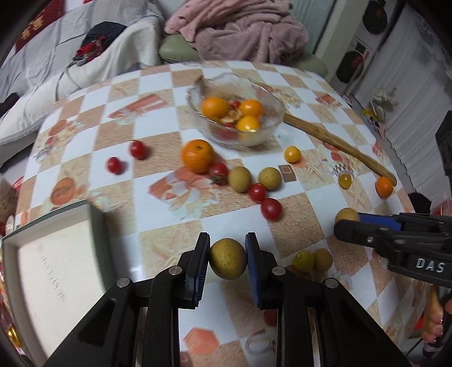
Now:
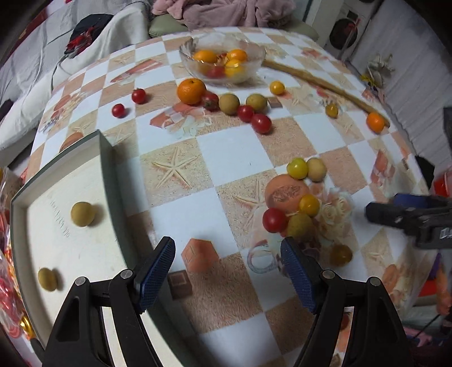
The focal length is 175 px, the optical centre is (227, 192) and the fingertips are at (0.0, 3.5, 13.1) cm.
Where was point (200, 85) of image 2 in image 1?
[209, 153]
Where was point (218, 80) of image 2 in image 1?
[229, 143]
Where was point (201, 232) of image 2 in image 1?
[203, 323]
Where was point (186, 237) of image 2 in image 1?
[189, 324]
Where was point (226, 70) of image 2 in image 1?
[240, 135]
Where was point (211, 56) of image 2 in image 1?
[223, 106]
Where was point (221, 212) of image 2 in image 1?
[223, 308]
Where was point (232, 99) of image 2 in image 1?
[243, 176]
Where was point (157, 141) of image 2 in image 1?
[157, 219]
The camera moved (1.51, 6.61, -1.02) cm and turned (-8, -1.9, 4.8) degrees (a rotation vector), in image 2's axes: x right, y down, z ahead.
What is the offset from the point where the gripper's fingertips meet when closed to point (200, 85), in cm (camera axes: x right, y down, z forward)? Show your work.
Same point in image 1: (209, 153)
Lens distortion: too large to triangulate
Depth by eye ~ 18.1 cm
Right of the camera ~ -3.3 cm
Down from the camera ~ -13.0 cm
Offset = (right, down, depth) - fingertips = (-3.3, -13.0, 18.1) - (0.0, 3.5, 13.1) = (-3.3, -16.5, 5.0) cm
Between the fingers? no
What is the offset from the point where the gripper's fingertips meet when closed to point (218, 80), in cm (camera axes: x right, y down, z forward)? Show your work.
Same point in image 1: (229, 143)
Lens distortion: too large to triangulate
Depth by eye ~ 20.0 cm
Right of the camera ~ -1.3 cm
Down from the camera ~ -15.1 cm
Offset = (right, down, depth) - fingertips = (-1.3, -15.1, 20.0) - (0.0, 3.5, 13.1) = (-1.3, -18.6, 6.9) cm
Between the fingers? no
